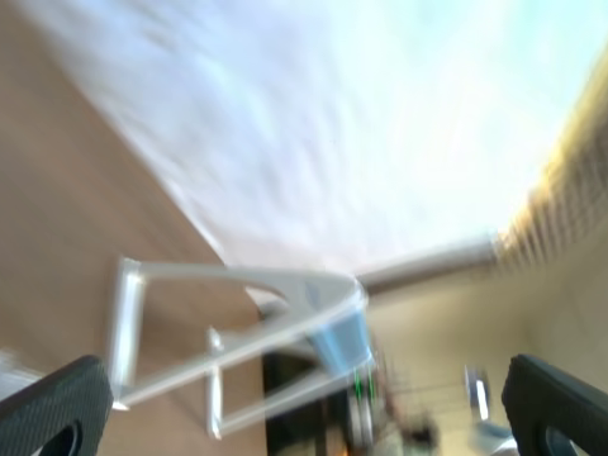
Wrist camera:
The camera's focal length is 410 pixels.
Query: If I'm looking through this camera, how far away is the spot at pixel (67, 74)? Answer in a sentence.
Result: From the viewpoint of this photo, the spot at pixel (67, 74) is 453 mm away.
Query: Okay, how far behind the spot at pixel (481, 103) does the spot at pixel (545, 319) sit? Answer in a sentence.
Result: From the camera, the spot at pixel (545, 319) is more distant than the spot at pixel (481, 103) by 2481 mm.
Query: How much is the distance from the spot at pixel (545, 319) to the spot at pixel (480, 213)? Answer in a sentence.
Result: The direct distance between the spot at pixel (545, 319) and the spot at pixel (480, 213) works out to 2679 mm.
